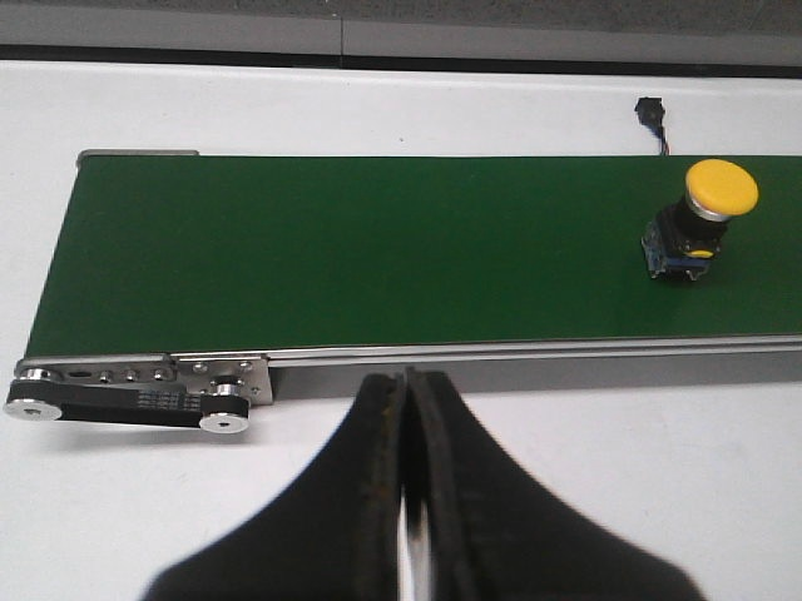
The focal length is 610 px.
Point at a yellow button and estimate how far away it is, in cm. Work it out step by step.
Position in the image: (722, 187)
Endpoints: (687, 187), (757, 187)
Span in pixels = 757 - 687 = 70 px
True span ≈ 3.7 cm
Distance = focal length × true span / span in pixels = 610 × 3.7 / 70 = 32.2 cm
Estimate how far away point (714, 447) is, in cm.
40.2
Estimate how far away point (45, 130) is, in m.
0.51
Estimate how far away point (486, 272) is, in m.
0.38
